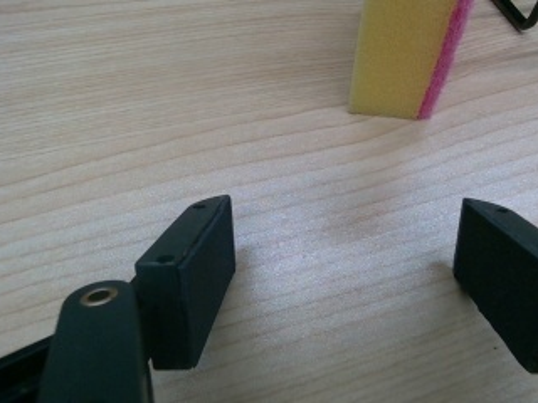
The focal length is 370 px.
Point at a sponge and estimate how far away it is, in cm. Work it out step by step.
Pixel: (411, 29)
Endpoints: (356, 49), (451, 61)
Apparent span = sqrt((451 - 356)^2 + (61 - 49)^2) = 96 px
Physical span ≈ 3.0 cm
Distance = focal length * physical span / apparent span = 370 * 3.0 / 96 = 11.6 cm
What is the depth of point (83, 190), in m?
0.12
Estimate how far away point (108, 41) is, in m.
0.16
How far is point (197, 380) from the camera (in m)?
0.09
